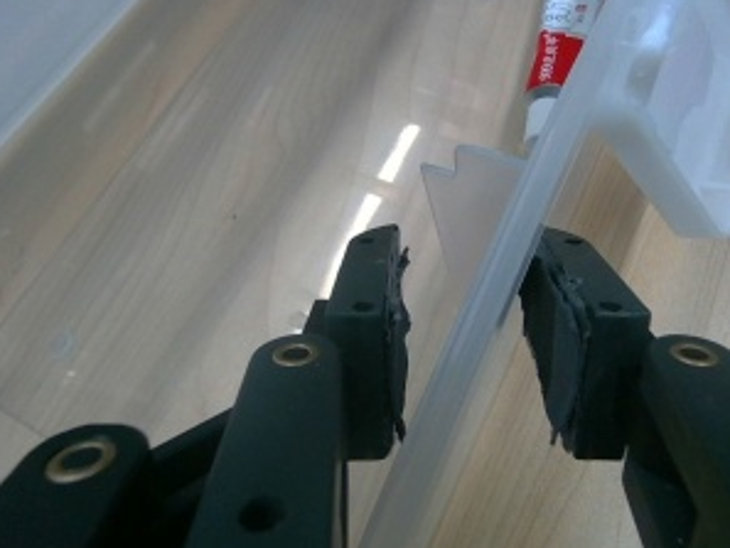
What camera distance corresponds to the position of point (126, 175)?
0.232 meters

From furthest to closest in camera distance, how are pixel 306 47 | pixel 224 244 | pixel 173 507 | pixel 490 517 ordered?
pixel 306 47, pixel 224 244, pixel 490 517, pixel 173 507

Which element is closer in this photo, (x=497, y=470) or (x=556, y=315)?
(x=556, y=315)

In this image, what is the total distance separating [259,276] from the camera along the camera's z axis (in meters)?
0.199

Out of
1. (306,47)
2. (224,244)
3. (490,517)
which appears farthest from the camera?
(306,47)

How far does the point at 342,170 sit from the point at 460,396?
0.473 feet

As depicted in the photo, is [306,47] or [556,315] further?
[306,47]

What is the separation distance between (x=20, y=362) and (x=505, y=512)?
0.581 feet

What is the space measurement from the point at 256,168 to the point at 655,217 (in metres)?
0.150

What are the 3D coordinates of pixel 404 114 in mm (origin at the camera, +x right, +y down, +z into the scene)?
(16, -64, 213)

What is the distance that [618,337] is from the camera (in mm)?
73

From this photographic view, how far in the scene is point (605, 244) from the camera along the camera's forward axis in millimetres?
173

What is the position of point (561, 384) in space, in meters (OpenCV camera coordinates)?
(0.031, 0.017, 0.081)

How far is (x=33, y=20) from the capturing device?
287mm

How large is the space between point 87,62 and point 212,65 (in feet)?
0.210

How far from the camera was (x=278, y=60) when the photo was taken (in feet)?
0.788

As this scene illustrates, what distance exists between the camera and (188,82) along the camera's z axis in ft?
0.808

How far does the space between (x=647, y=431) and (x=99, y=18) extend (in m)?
0.304

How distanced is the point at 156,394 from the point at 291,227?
7.4 centimetres

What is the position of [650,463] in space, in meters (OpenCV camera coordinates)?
(0.038, 0.026, 0.067)

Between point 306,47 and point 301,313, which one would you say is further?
point 306,47

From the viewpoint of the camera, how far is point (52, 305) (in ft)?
0.701

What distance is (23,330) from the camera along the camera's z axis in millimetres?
212
